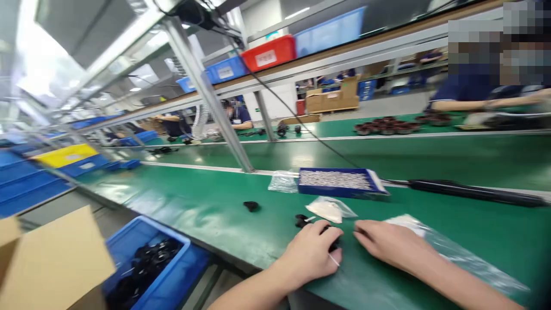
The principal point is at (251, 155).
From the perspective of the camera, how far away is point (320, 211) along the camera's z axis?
1.306ft

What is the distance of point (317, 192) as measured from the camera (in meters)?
0.474

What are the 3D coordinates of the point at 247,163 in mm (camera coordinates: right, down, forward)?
(-20, 52, 689)

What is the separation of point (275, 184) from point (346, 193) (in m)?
0.245

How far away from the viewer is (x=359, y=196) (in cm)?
43.0

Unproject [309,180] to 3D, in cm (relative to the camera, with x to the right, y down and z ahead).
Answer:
(21.8, 12.1, 51.5)

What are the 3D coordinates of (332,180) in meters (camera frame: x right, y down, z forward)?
(0.293, 0.116, 0.493)

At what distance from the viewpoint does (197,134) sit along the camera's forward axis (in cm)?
119.7

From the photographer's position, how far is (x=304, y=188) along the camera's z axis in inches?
19.30

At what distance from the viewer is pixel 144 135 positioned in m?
2.155

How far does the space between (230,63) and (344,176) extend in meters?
0.612

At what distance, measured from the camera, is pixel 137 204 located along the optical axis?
689mm

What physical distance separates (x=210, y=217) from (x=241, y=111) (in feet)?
4.719

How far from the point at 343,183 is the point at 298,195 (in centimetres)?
16.5

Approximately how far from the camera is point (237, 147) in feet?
2.028

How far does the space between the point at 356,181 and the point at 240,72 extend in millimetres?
597

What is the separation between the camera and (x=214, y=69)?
43.0 centimetres
